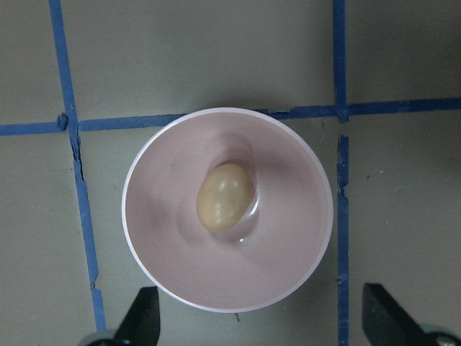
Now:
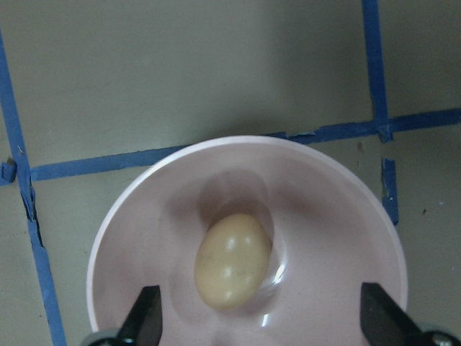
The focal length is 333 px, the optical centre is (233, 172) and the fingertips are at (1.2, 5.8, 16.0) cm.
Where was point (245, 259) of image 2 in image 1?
[232, 197]
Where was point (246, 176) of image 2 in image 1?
[236, 138]
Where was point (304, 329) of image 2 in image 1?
[268, 251]
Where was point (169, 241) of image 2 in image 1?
[178, 181]
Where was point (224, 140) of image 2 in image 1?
[218, 110]
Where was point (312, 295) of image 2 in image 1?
[277, 228]
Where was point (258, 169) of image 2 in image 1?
[245, 134]
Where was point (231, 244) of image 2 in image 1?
[223, 185]
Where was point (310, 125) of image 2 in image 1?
[287, 105]
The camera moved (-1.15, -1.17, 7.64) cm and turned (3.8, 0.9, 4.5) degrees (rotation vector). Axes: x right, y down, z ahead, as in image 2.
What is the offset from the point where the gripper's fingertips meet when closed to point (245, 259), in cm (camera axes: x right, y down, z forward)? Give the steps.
Match in image 1: (232, 197)
Lens distortion: small
Without the rotation = (232, 197) rotated by (-3.8, -0.9, -4.5) degrees = (230, 220)
Parallax in y = 220 - 259 = -39 px
Pixels from centre = 220 - 172 = 48 px
Depth = (focal length * move down - pixels from centre * move ahead) / parallax = (333 * (-1.17) - 48 * 7.64) / (-39) = (-389.61 - 366.72) / (-39) = -756.33 / (-39) = 19.4 cm
Right of the camera = (x - centre x) * depth / focal length = (245 - 233) * 19.4 / 333 = 0.7 cm
Down from the camera = (y - centre y) * depth / focal length = (259 - 172) * 19.4 / 333 = 5.1 cm
Offset = (right, down, depth) - fingertips = (0.7, 5.1, 19.4) - (1.2, 5.8, 16.0) = (-0.5, -0.7, 3.4) cm
Between the fingers? no
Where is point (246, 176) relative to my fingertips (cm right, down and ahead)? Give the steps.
Match in image 1: (236, 138)
Lens distortion: small
Without the rotation = (236, 138) rotated by (-3.8, -0.9, -4.5) degrees = (229, 160)
Parallax in x = 229 - 246 = -17 px
Pixels from centre = 229 - 233 = -4 px
Depth = (focal length * move right - pixels from centre * move ahead) / parallax = (333 * (-1.15) - (-4) * 7.64) / (-17) = (-382.95 - (-30.56)) / (-17) = -352.39 / (-17) = 20.7 cm
Right of the camera = (x - centre x) * depth / focal length = (246 - 233) * 20.7 / 333 = 0.8 cm
Down from the camera = (y - centre y) * depth / focal length = (176 - 172) * 20.7 / 333 = 0.2 cm
Offset = (right, down, depth) - fingertips = (0.8, 0.2, 20.7) - (1.2, 5.8, 16.0) = (-0.4, -5.6, 4.7) cm
Between the fingers? no
